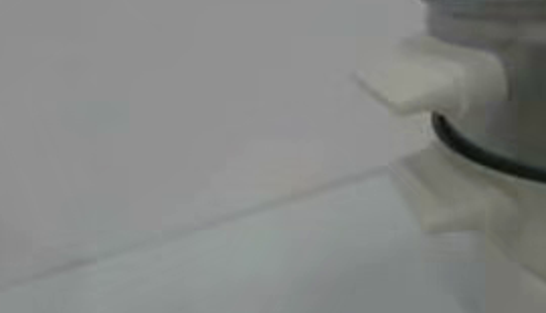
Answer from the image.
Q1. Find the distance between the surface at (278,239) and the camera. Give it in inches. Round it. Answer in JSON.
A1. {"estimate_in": 23}

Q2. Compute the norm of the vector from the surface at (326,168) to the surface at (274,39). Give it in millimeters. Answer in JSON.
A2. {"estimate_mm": 133}

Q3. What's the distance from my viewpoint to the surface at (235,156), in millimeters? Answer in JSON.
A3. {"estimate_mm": 644}

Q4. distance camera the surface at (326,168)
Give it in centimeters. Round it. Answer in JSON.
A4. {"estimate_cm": 65}

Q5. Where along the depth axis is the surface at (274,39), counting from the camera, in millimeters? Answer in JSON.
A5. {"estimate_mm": 617}

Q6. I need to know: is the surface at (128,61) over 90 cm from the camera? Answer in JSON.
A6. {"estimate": false}

